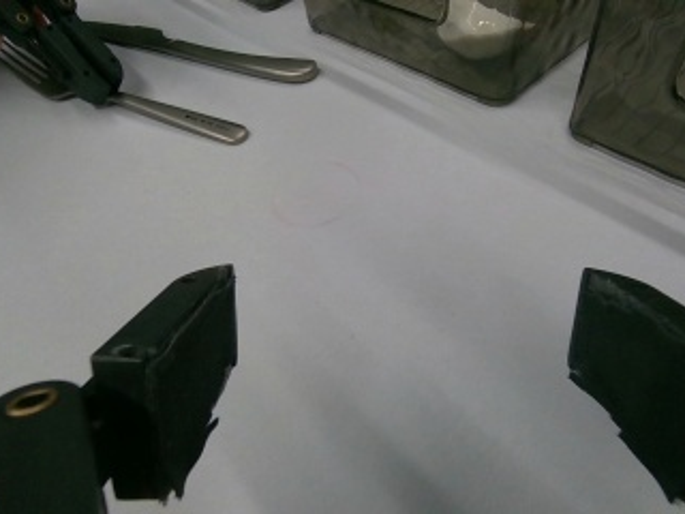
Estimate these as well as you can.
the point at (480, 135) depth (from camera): 206 mm
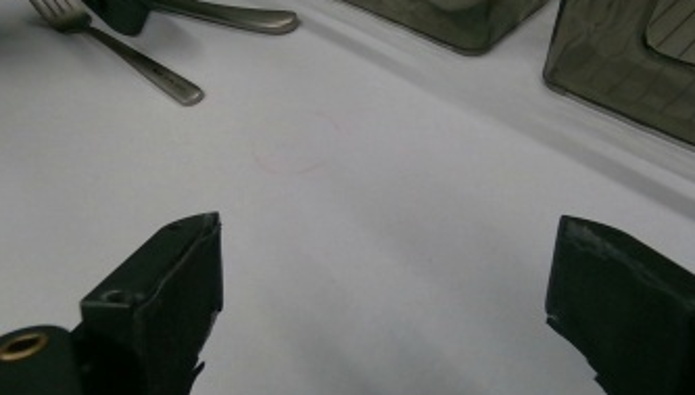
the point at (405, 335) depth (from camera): 140 mm
